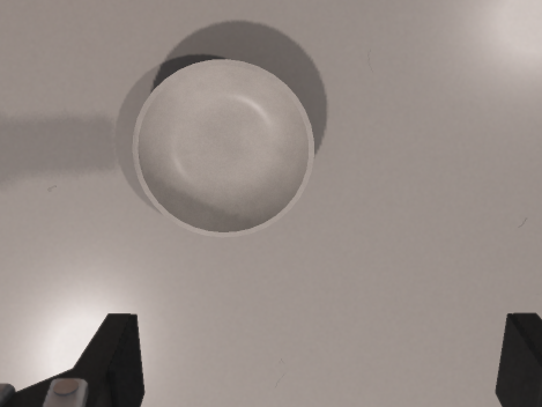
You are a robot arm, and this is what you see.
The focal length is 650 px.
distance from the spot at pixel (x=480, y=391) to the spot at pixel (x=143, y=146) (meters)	0.278
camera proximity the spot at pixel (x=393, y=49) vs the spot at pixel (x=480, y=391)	spot at pixel (x=393, y=49)
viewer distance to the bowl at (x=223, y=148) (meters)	0.370
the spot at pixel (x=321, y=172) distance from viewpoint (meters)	0.382
